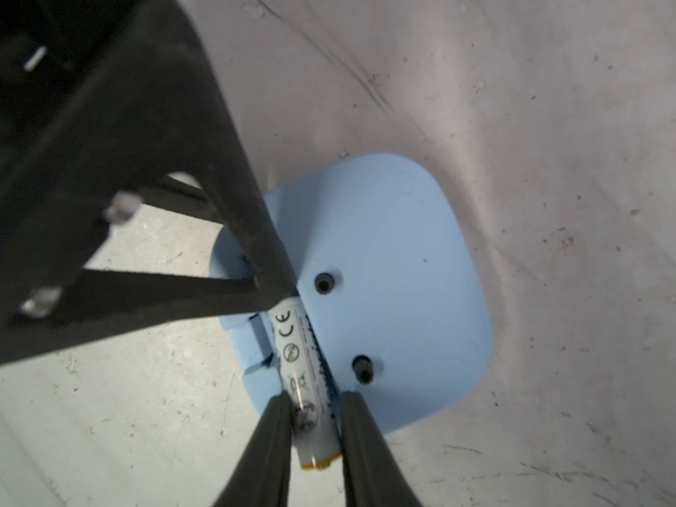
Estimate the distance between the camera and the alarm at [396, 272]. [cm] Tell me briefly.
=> Estimated at 9.9 cm.
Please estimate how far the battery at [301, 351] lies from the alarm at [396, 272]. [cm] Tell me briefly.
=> I'd say 4.0 cm.
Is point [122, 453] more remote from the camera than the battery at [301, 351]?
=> Yes
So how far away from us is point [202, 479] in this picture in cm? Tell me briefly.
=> 13.7 cm from the camera.
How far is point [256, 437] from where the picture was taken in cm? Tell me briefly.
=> Roughly 7.4 cm from the viewpoint.
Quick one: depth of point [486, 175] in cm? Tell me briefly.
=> The camera is 14.0 cm from point [486, 175].
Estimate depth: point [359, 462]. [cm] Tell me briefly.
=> Somewhere near 7.0 cm.
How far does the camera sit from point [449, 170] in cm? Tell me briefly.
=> I'd say 13.8 cm.
